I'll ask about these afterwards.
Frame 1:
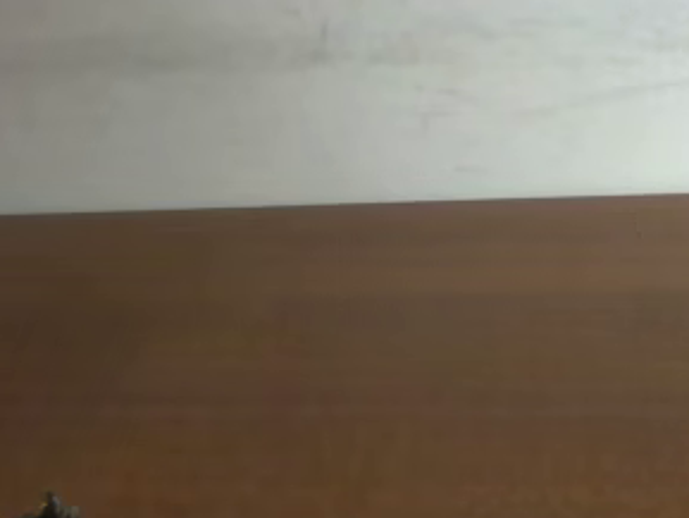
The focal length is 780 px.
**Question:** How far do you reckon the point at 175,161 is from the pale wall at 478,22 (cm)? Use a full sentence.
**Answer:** The 3D distance between the point at 175,161 and the pale wall at 478,22 comes to 27.5 cm.

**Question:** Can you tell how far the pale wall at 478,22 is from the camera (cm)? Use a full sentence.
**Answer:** In camera coordinates, the pale wall at 478,22 has a depth of 56.6 cm.

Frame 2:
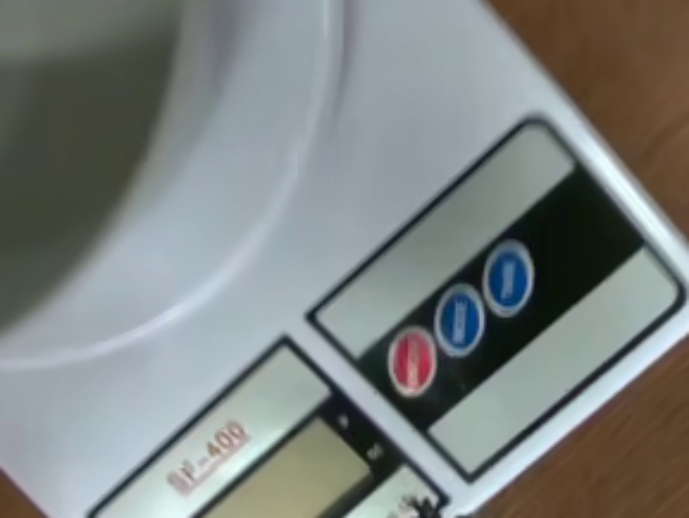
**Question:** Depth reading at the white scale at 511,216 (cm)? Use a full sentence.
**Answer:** The range from the camera to the white scale at 511,216 is 16.7 cm.

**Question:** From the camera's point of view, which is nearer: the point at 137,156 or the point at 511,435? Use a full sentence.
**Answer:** Checking the point at 137,156 against the point at 511,435, the one with less depth is the point at 137,156.

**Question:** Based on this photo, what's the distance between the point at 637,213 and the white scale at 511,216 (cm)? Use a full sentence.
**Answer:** The real-world distance between the point at 637,213 and the white scale at 511,216 is approximately 2.8 cm.

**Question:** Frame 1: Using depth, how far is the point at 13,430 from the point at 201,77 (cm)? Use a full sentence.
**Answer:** In the real scene, the point at 13,430 and the point at 201,77 are separated by 31.1 cm, point to point.

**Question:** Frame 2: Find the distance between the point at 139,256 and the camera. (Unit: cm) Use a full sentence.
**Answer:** The range from the camera to the point at 139,256 is 16.3 cm.

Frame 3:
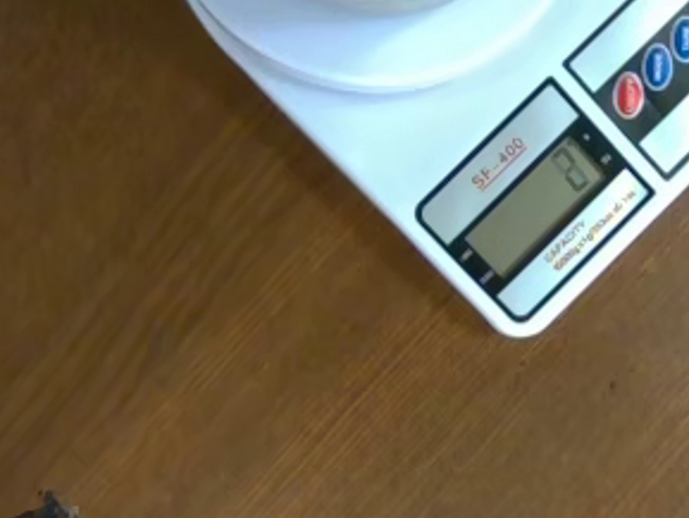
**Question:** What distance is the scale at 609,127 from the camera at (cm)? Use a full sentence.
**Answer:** The image puts the scale at 609,127 at a depth of 26.6 cm.

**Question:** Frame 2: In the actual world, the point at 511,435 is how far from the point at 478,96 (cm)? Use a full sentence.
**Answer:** The distance from the point at 511,435 to the point at 478,96 is 7.8 cm.

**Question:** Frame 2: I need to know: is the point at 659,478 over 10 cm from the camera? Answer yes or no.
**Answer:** Yes

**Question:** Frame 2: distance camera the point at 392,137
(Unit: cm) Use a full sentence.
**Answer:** The distance between the lens and the point at 392,137 is 16.8 cm.

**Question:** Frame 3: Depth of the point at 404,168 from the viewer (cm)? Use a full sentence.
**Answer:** Looking through the camera, the point at 404,168 is about 26.8 cm away.

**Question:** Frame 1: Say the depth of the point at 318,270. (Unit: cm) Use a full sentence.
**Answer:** The point at 318,270 appears at a camera distance of 55.2 cm.

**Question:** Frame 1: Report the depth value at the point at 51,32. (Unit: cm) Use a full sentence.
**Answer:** The point at 51,32 is at a depth of 64.3 cm.

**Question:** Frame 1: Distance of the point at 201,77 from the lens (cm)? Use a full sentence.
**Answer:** The distance from the camera to the point at 201,77 comes out to 63.2 cm.

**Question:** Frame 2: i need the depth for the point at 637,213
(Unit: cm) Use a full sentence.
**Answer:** The depth of the point at 637,213 is 16.4 cm.

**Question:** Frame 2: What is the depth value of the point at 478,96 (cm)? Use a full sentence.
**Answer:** The point at 478,96 lies at roughly 16.4 cm from the camera.

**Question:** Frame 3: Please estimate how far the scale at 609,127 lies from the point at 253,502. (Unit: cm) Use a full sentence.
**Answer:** The segment joining the scale at 609,127 and the point at 253,502 has a length of 18.8 cm.

